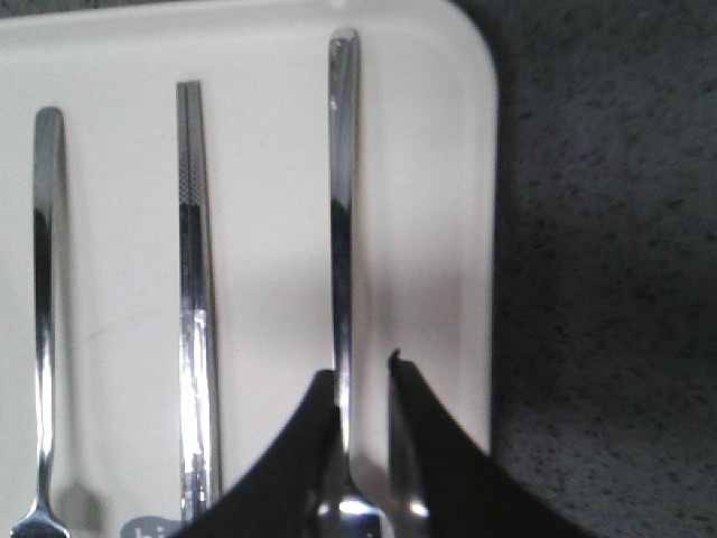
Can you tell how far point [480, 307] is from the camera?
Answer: 0.169 metres
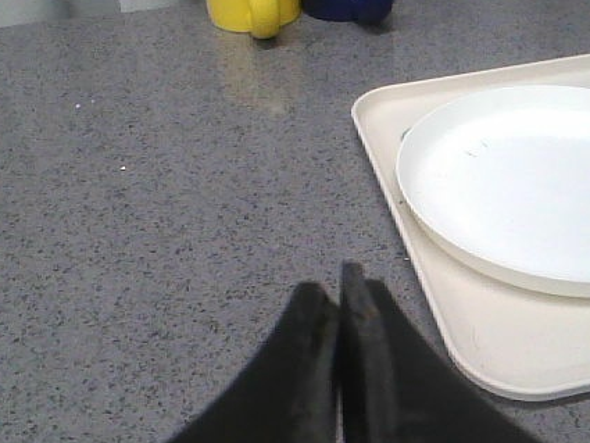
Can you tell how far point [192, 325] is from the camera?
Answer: 0.339 metres
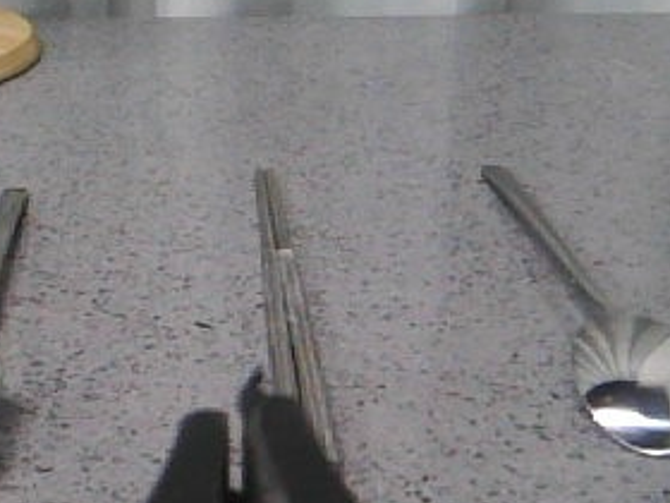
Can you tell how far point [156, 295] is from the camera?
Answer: 0.361 metres
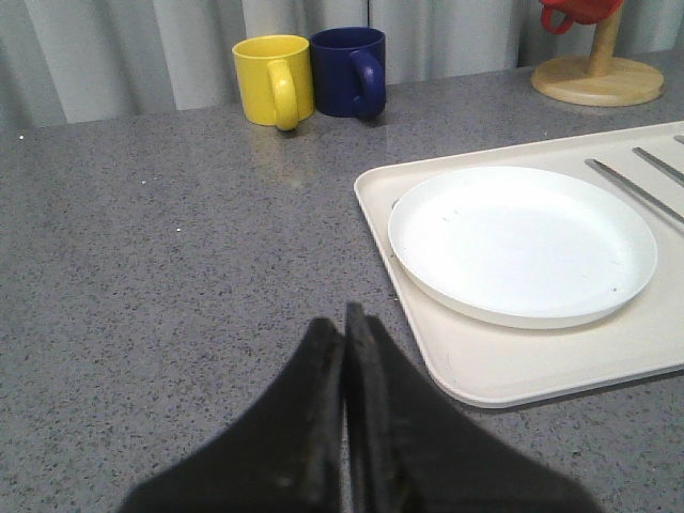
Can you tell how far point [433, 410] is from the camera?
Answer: 0.079 metres
